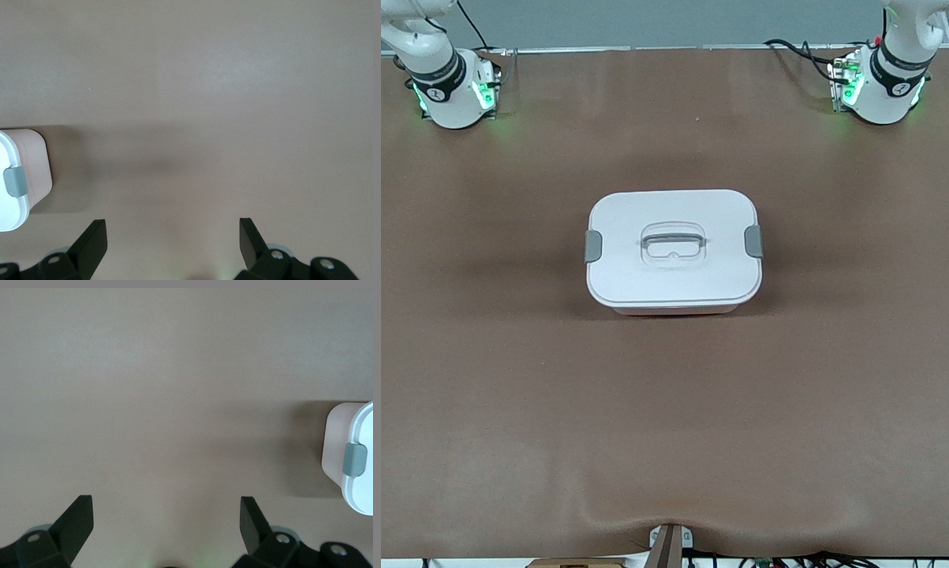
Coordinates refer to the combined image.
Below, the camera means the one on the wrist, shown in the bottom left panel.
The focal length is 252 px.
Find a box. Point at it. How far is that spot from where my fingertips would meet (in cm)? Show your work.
Where the fingertips would meet: at (166, 510), depth ≈ 16.4 cm
Box: at (361, 464), depth ≈ 47.8 cm
Ahead = object depth − fingertip depth = 47.8 − 16.4 = 31.4 cm
Right of the fingertips ≈ 35.5 cm
Down from the fingertips ≈ 3.3 cm
Straight-line distance = √(ahead² + right² + down²) = √(31.4² + 35.5² + 3.3²) = 47.5 cm
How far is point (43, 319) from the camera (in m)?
0.591
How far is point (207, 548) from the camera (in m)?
0.672
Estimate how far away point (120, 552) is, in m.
0.676
